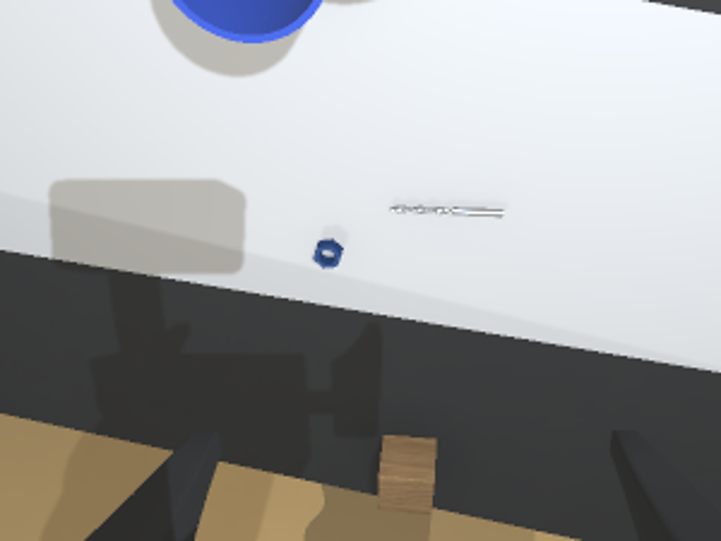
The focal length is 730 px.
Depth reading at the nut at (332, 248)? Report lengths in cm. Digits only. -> 45.1
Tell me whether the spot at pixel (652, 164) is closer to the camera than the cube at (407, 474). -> yep
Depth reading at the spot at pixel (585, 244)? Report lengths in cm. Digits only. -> 43.7
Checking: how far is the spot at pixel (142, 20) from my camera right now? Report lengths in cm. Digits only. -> 39.0
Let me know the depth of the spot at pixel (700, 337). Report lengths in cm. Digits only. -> 46.8
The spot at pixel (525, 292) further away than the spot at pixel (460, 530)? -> nope
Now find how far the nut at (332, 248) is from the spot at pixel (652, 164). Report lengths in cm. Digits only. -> 19.0
